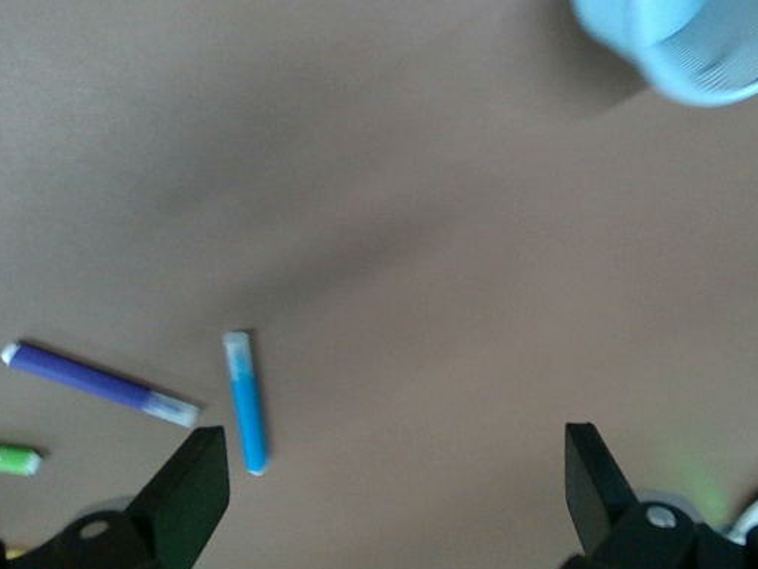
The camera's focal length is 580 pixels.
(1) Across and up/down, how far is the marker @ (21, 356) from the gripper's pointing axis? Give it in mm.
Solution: Left: 267mm and down: 54mm.
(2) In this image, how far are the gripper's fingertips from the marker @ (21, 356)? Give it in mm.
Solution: 349mm.
